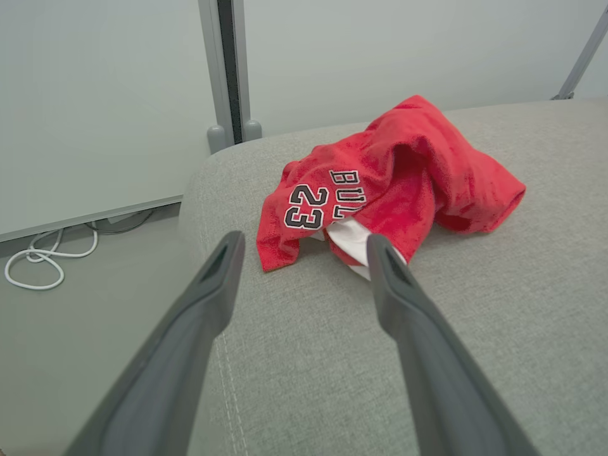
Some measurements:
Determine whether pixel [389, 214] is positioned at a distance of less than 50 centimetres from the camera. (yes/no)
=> Yes
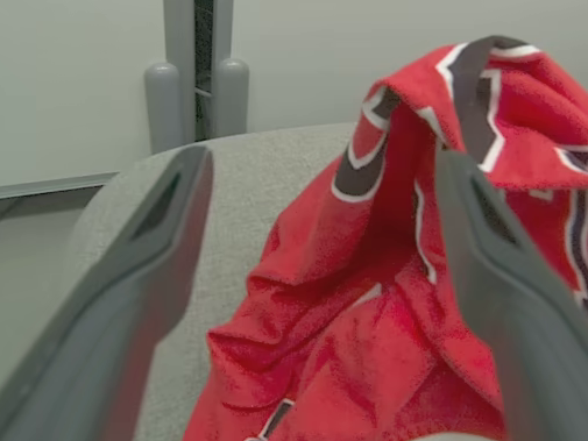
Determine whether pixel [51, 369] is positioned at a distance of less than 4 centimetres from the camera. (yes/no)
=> No
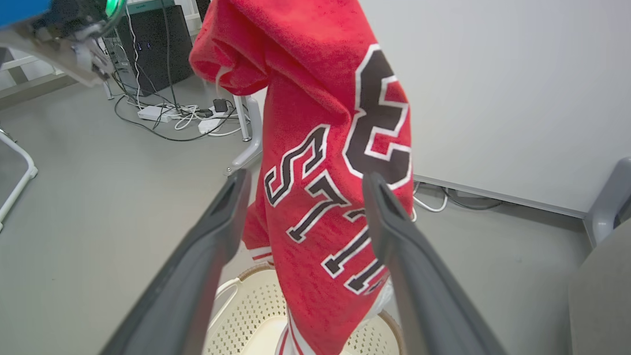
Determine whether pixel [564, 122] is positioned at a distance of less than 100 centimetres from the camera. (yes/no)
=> Yes
